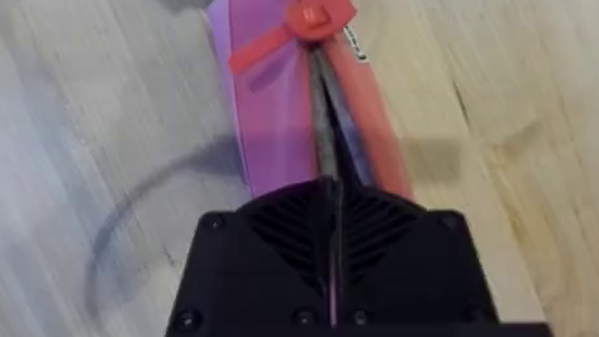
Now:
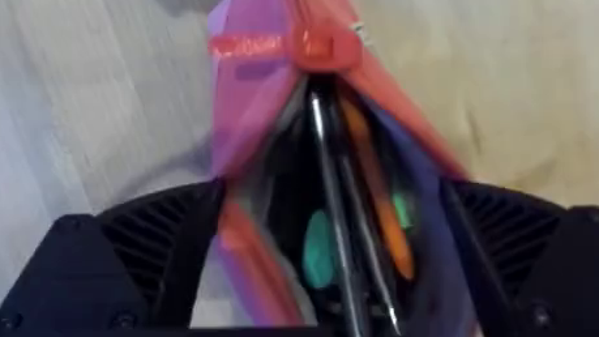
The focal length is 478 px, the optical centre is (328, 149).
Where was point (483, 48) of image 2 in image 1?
[461, 24]
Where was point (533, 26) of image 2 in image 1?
[505, 0]
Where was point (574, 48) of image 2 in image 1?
[546, 18]
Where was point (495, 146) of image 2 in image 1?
[480, 114]
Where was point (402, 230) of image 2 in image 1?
moved
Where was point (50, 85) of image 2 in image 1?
[65, 84]
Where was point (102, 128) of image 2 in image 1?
[115, 121]
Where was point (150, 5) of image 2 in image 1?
[153, 5]
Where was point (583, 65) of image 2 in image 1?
[555, 33]
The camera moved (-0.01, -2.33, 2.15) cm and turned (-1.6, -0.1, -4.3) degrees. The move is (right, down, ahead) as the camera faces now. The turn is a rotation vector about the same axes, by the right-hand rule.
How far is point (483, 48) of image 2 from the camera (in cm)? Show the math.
In image 1: (461, 24)
Lens distortion: small
Without the rotation = (461, 24) rotated by (1.6, 0.1, 4.3) degrees = (472, 20)
Parallax in y = 20 - 48 = -28 px
Pixels from centre = 20 - 149 = -129 px
Depth = (focal length × move down - pixels from centre × move ahead) / parallax = (478 × (-2.33) - (-129) × 2.15) / (-28) = (-1113.74 - (-277.35)) / (-28) = -836.39 / (-28) = 29.9 cm
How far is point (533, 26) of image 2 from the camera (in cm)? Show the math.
In image 1: (505, 0)
Lens distortion: small
Without the rotation = (505, 0) rotated by (1.6, 0.1, 4.3) degrees = (519, -1)
Parallax in y = -1 - 26 = -27 px
Pixels from centre = -1 - 149 = -150 px
Depth = (focal length × move down - pixels from centre × move ahead) / parallax = (478 × (-2.33) - (-150) × 2.15) / (-27) = (-1113.74 - (-322.5)) / (-27) = -791.24 / (-27) = 29.3 cm
